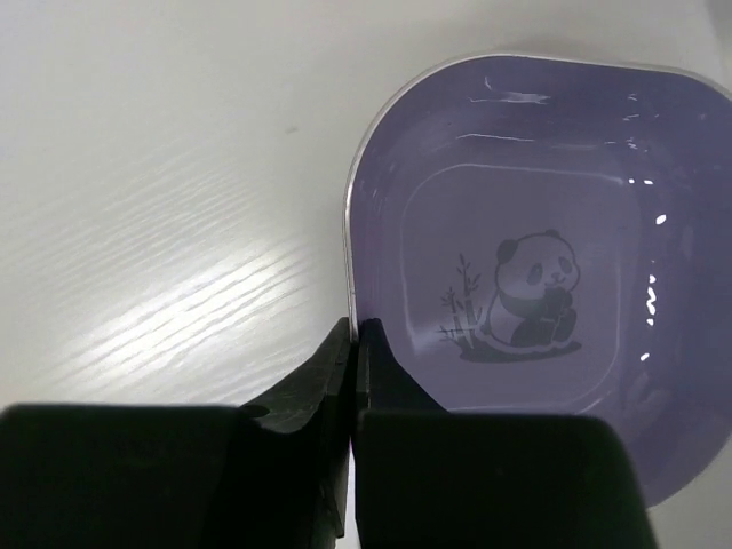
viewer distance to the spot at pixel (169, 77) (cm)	15.8
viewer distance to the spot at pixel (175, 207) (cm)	16.5
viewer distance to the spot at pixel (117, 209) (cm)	16.4
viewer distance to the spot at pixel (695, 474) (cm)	17.4
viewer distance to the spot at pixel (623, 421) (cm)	17.7
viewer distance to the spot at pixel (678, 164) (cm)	16.6
